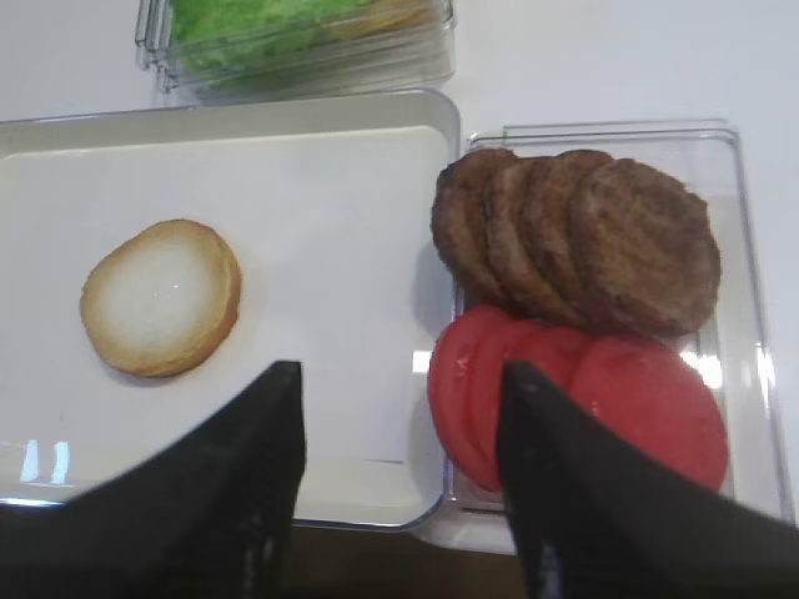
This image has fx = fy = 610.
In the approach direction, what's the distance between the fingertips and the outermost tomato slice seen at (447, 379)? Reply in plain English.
To be level with the outermost tomato slice seen at (447, 379), the gripper must still advance 12.1 cm.
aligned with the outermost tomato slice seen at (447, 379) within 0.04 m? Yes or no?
no
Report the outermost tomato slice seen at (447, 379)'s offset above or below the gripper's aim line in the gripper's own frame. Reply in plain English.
The up/down move of the end effector in its own frame that lines it up with the outermost tomato slice seen at (447, 379) is 6.7 cm down.
